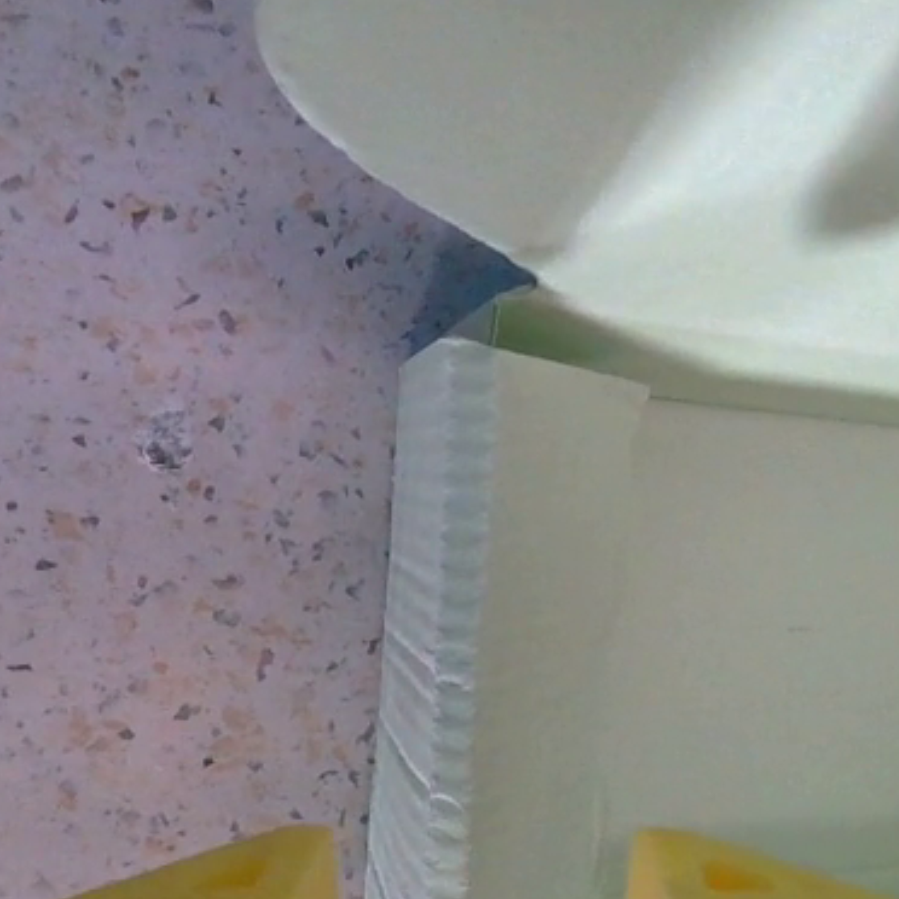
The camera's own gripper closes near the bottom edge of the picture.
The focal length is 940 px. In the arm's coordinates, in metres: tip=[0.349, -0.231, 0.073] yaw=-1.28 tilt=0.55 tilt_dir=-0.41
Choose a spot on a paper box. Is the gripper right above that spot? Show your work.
Paper box: at (798, 557)
Spot straight below the gripper: (398, 785)
Error right in the image ≈ 0.087 m
Error up in the image ≈ 0.024 m
Image right, in the arm's axes = (cos(yaw), sin(yaw)) = (cos(-1.28), sin(-1.28)) = (0.287, -0.958)
Image up, in the arm's axes = (-sin(yaw), cos(yaw)) = (0.958, 0.287)
Move = error right × image right + error up × image up = 0.087 × (0.287, -0.958) + 0.024 × (0.958, 0.287) = (0.048, -0.076) m
New position = tip + move = (0.349, -0.231) + (0.048, -0.076) = (0.397, -0.307) m
Length of the move = √(0.048² + (-0.076)²) = 0.090 m
Lined up (within 0.02 m)? 0.090 ≥ 0.02, so no
